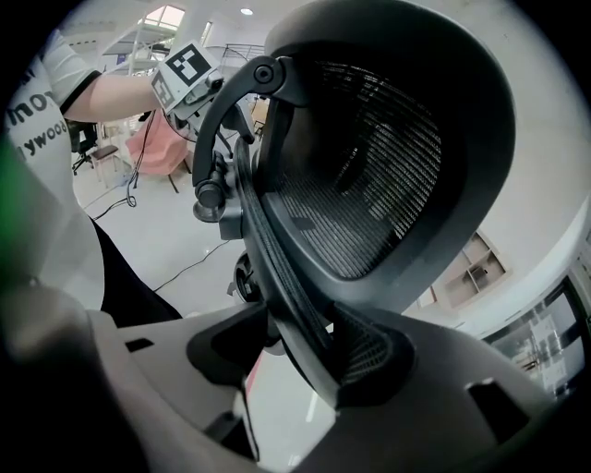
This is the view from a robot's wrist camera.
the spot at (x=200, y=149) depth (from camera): 17.1 cm
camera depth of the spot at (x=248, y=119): 21.3 cm
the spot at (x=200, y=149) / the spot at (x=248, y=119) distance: 11.2 cm
